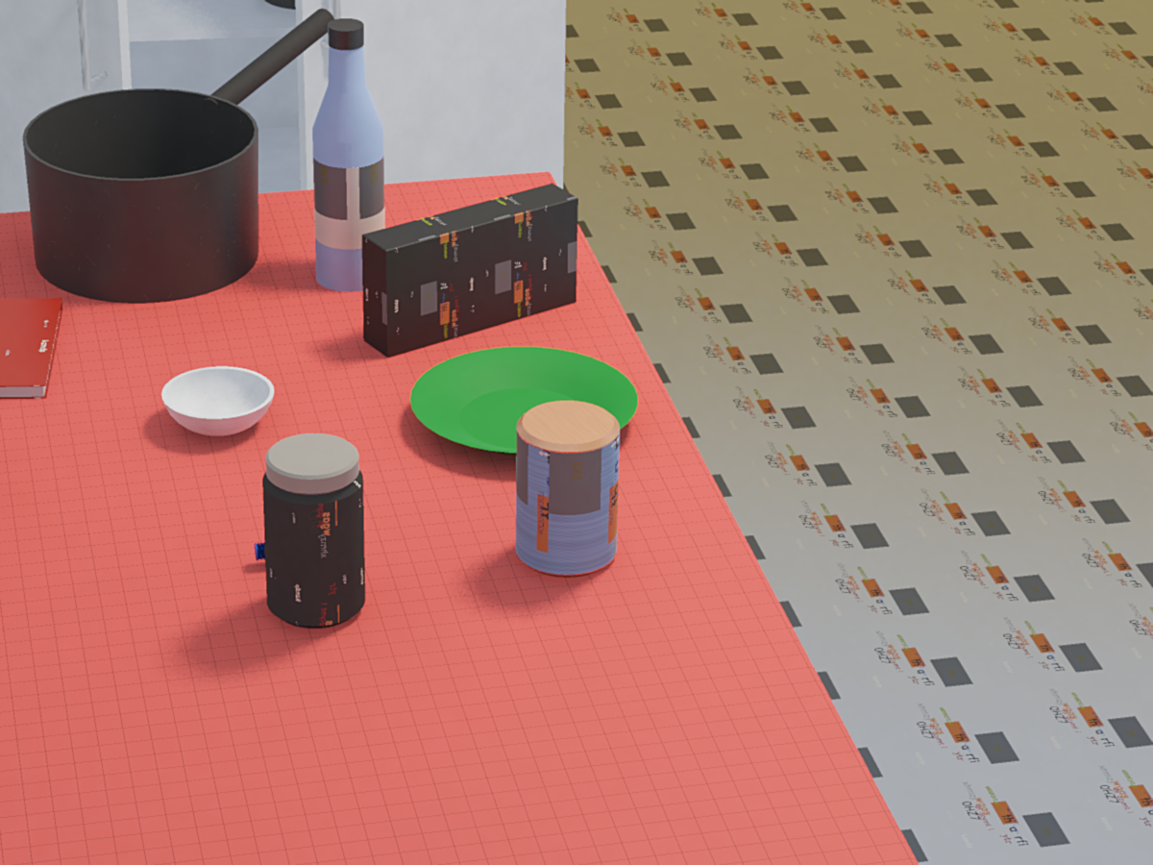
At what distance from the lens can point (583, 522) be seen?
7.440 ft

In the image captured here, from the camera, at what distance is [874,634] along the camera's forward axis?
12.600 ft

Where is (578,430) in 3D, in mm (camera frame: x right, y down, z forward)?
(2, -2, 2259)

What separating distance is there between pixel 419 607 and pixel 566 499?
130 mm

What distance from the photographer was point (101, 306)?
2670 millimetres

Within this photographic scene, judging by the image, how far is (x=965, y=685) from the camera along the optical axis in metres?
3.74

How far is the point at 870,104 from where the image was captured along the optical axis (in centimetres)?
531.5

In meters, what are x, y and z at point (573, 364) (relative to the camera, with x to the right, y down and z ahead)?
(-0.003, -0.055, 2.551)

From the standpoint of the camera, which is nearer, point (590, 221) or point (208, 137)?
point (208, 137)

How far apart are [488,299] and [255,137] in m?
0.26

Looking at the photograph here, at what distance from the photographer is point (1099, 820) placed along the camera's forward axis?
3.51 meters

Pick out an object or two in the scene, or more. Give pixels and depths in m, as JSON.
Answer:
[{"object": "plate", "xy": [511, 386], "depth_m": 2.542}, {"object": "jar", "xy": [314, 531], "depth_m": 2.181}]

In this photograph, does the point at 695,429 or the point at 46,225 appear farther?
the point at 695,429

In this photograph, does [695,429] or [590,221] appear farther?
[590,221]

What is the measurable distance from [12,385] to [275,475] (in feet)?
1.39

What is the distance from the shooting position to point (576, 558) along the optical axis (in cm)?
228.1

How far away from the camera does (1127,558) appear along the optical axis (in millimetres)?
4009

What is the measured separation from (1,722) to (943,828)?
160.2 centimetres
